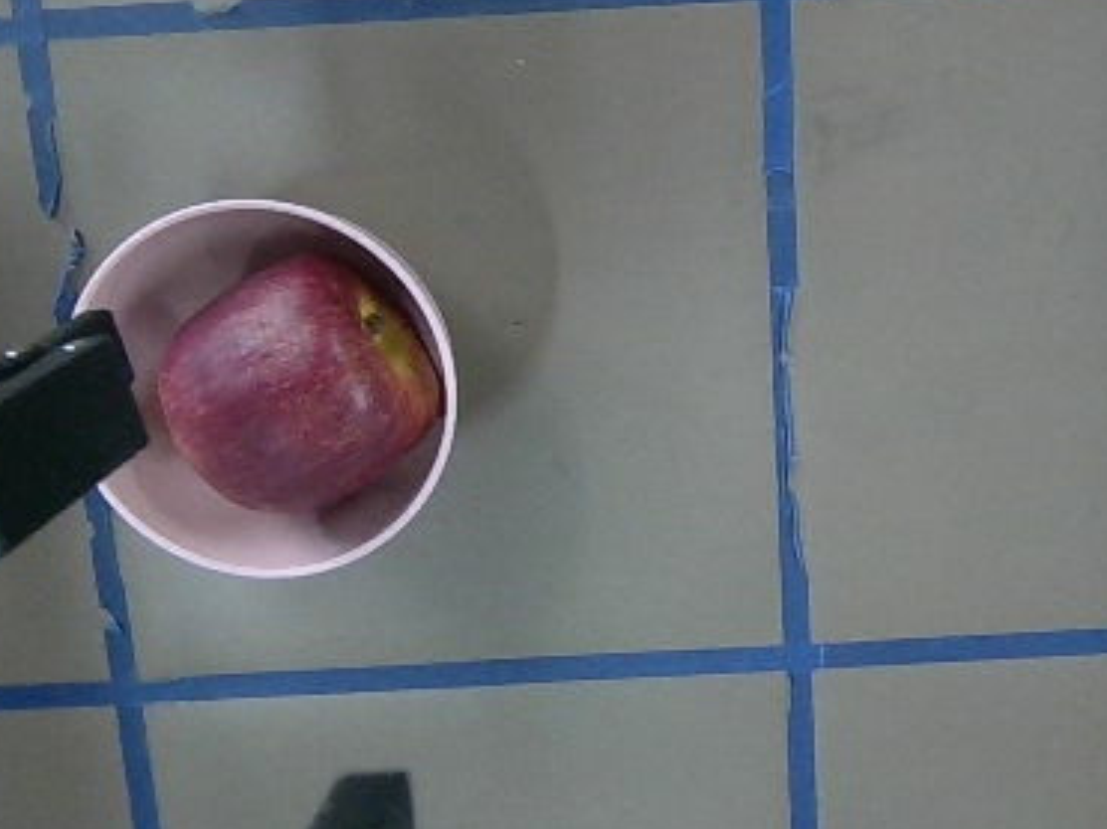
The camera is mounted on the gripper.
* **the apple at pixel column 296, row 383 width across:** 8 cm
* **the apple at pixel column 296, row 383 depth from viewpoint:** 42 cm
